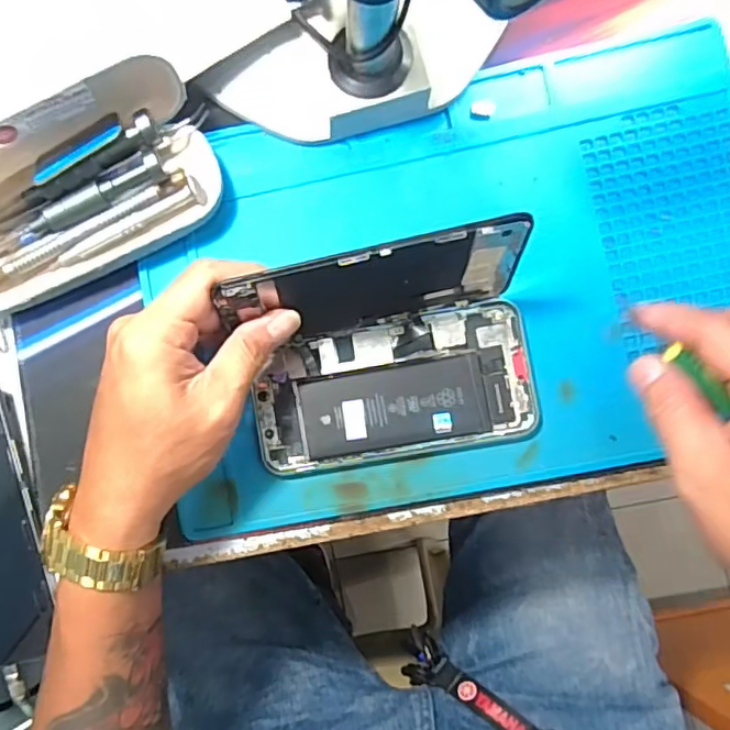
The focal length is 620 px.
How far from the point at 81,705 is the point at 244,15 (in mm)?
358

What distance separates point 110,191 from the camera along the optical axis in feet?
1.127

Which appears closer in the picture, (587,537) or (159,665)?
(159,665)

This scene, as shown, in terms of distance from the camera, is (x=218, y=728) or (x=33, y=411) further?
(x=218, y=728)

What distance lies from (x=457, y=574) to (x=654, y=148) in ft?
1.146

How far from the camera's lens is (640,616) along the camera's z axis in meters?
0.504

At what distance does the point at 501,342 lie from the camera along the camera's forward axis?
1.168ft

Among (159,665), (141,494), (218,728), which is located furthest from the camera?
(218,728)

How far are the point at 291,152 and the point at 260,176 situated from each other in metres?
0.023

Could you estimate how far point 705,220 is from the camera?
377 millimetres

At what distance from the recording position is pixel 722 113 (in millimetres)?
386

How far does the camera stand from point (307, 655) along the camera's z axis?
0.516 m

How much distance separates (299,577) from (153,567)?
0.967ft

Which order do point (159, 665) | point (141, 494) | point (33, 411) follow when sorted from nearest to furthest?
point (141, 494) → point (159, 665) → point (33, 411)

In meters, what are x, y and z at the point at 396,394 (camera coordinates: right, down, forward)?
(0.014, 0.018, 0.346)

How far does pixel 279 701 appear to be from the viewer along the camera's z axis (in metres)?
0.487

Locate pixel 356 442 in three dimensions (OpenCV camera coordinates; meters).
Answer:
(-0.007, 0.044, 0.341)

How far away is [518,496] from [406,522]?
2.46 inches

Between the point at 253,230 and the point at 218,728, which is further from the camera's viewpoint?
the point at 218,728

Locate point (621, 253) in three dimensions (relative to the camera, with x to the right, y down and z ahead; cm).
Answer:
(13.4, -5.7, 37.2)

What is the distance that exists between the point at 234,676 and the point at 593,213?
0.430m

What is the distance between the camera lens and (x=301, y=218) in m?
0.363

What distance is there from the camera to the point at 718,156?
0.383 metres
